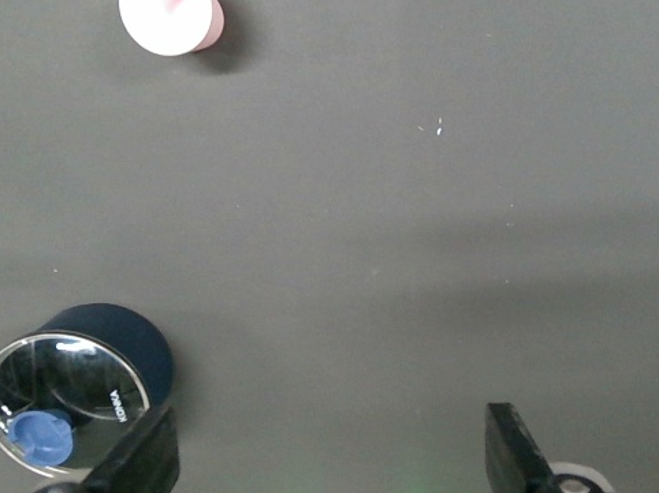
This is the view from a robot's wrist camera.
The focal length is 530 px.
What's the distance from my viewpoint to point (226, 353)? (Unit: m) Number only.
0.625
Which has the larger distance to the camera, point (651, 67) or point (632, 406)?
point (632, 406)
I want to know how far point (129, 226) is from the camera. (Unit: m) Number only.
0.587
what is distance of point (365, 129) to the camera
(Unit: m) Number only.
0.542
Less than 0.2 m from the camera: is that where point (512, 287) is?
No.
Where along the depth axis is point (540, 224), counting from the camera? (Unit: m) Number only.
0.558
